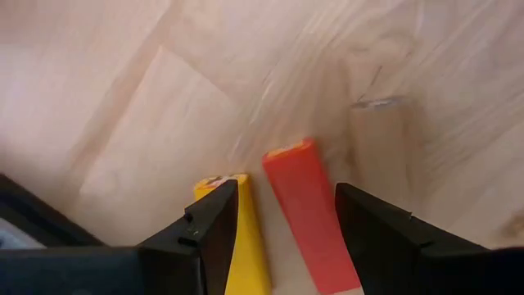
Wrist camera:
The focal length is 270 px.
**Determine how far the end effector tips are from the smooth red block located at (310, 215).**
About 1.3 centimeters from the smooth red block located at (310, 215).

